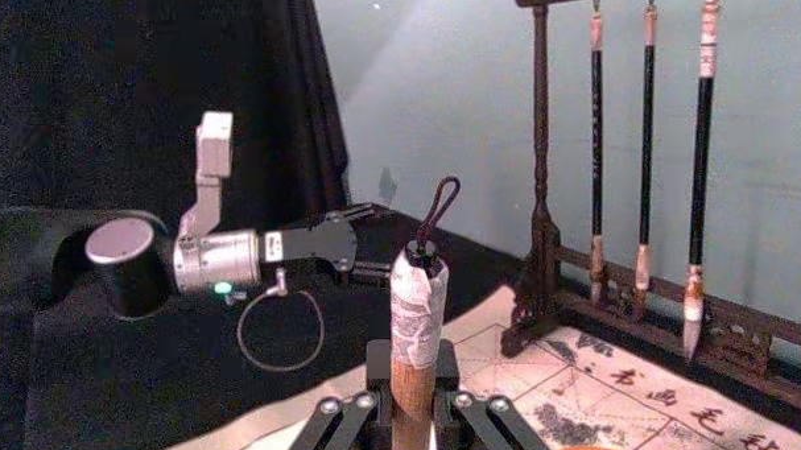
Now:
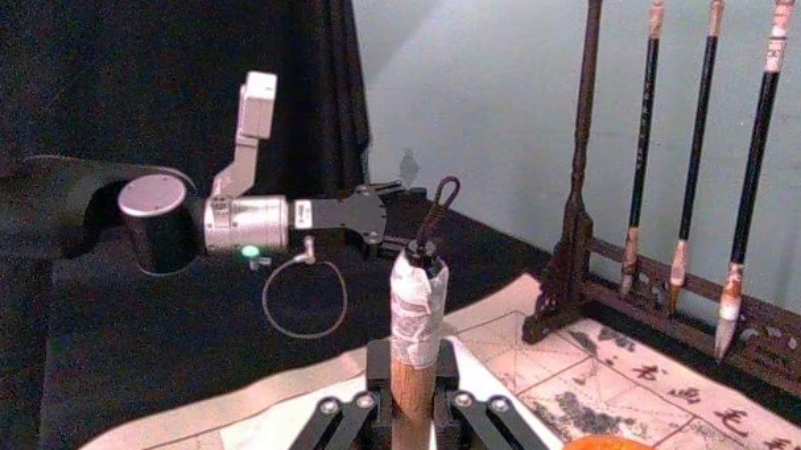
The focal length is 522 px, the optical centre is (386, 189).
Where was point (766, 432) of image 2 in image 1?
[741, 429]
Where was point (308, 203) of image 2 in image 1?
[278, 235]
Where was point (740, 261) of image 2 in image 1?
[698, 263]
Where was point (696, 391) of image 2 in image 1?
[672, 392]
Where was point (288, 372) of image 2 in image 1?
[266, 408]
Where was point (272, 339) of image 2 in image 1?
[249, 375]
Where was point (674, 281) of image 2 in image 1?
[640, 286]
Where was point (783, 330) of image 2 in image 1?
[746, 327]
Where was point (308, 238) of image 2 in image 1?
[279, 270]
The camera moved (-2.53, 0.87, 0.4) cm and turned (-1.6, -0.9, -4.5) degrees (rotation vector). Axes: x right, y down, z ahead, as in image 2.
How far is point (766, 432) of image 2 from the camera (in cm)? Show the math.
Same point in image 1: (741, 429)
Lens distortion: small
Corrected for the turn = (741, 429) rotated by (1.6, 0.9, 4.5) degrees = (729, 441)
Shift in x = 729 - 766 = -37 px
Pixels from centre = 729 - 386 = 343 px
Depth = (focal length * move right - pixels from centre * move ahead) / shift = (522 * (-2.53) - 343 * 0.4) / (-37) = (-1320.66 - 137.2) / (-37) = -1457.86 / (-37) = 39.4 cm
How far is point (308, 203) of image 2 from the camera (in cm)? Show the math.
Same point in image 1: (278, 235)
Lens distortion: small
Corrected for the turn = (278, 235) rotated by (1.6, 0.9, 4.5) degrees = (284, 212)
Shift in x = 284 - 308 = -24 px
Pixels from centre = 284 - 386 = -102 px
Depth = (focal length * move right - pixels from centre * move ahead) / shift = (522 * (-2.53) - (-102) * 0.4) / (-24) = (-1320.66 - (-40.8)) / (-24) = -1279.86 / (-24) = 53.3 cm
